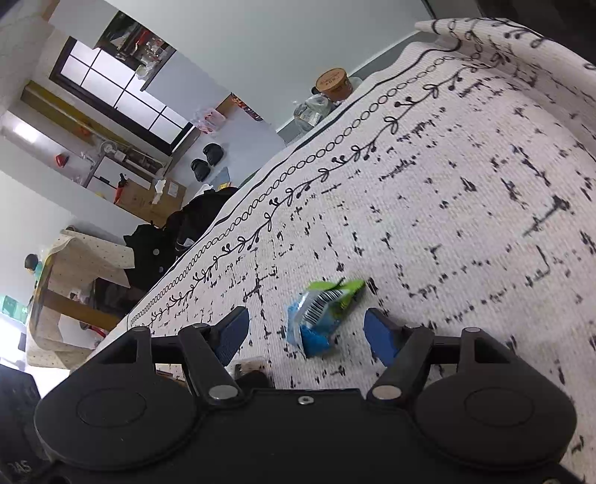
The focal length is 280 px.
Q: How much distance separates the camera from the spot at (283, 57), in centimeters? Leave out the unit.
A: 93.5
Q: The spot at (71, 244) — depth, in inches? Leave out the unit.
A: 27.9
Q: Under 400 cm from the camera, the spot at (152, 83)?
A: Yes
